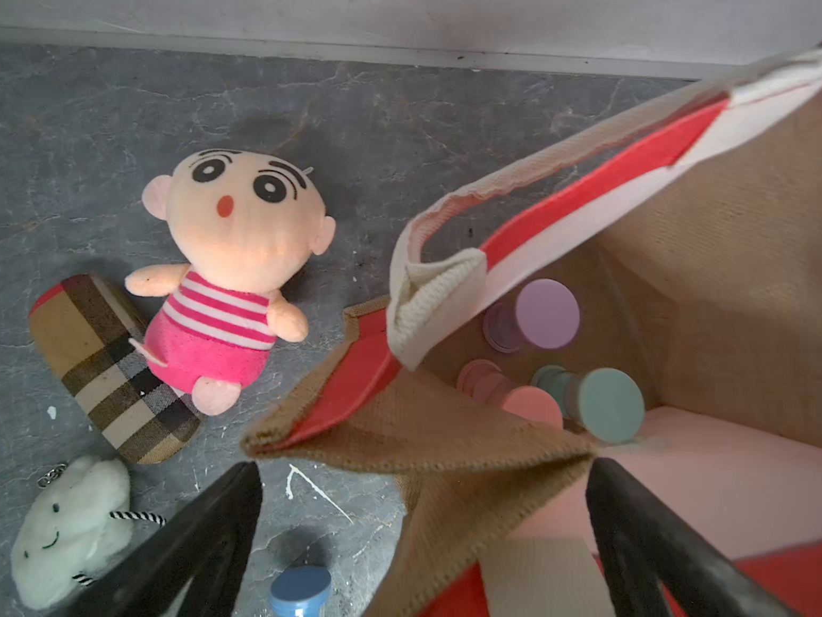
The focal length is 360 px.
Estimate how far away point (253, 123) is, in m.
0.350
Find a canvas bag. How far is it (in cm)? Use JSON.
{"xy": [753, 283], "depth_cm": 20.2}
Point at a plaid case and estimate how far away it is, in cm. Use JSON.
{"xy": [83, 318], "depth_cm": 27.9}
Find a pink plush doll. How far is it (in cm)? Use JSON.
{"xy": [239, 206], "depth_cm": 24.5}
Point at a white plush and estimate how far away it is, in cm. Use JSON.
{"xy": [69, 535], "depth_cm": 24.8}
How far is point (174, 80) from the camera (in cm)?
35.5
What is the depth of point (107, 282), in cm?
29.9
